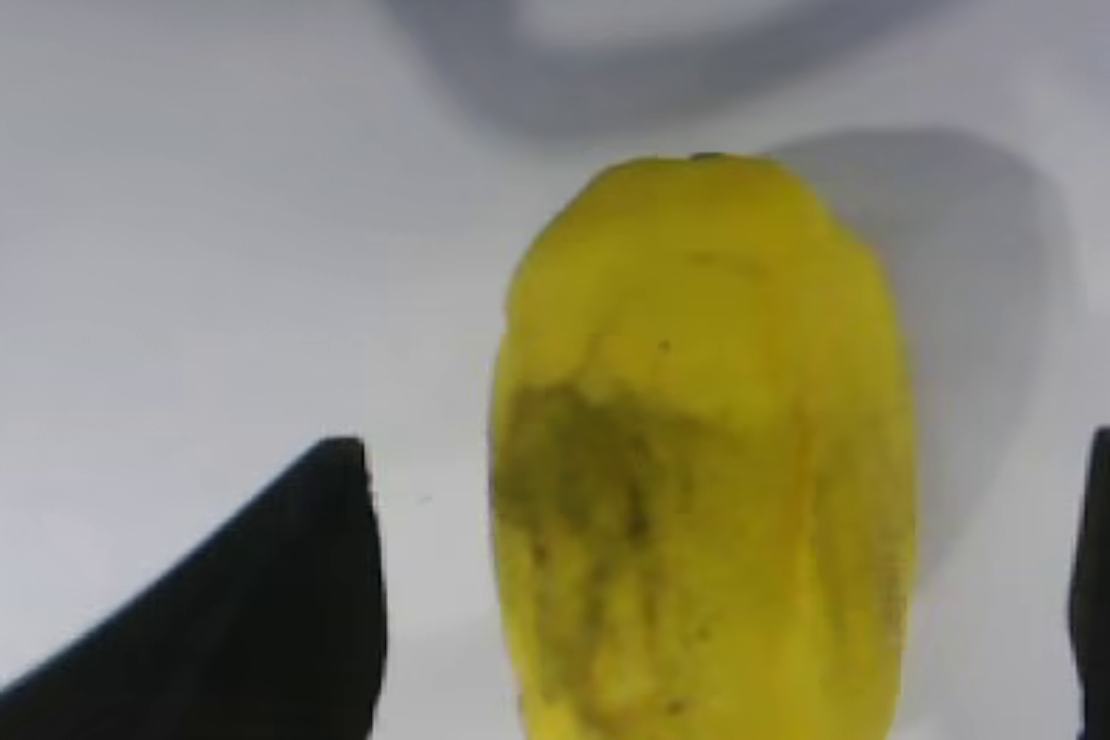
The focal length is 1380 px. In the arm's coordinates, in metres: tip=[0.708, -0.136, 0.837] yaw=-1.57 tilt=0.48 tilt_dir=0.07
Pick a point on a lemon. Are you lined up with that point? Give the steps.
Lemon: pixel (704, 413)
Going straight down, the gripper lands at: (720, 514)
Error right in the picture ≈ -0.001 m
Error up in the picture ≈ 0.009 m
Picture right, in the arm's axes = (cos(yaw), sin(yaw)) = (cos(-1.57), sin(-1.57)) = (0.001, -1.000)
Picture up, in the arm's axes = (-sin(yaw), cos(yaw)) = (1.000, 0.001)
Move = error right × picture right + error up × picture up = -0.001 × (0.001, -1.000) + 0.009 × (1.000, 0.001) = (0.009, 0.001) m
Target = tip + move = (0.708, -0.136) + (0.009, 0.001) = (0.717, -0.135) m
Distance to move = √(0.009² + 0.001²) = 0.009 m
Lined up (within 0.02 m)? 0.009 < 0.02, so yes
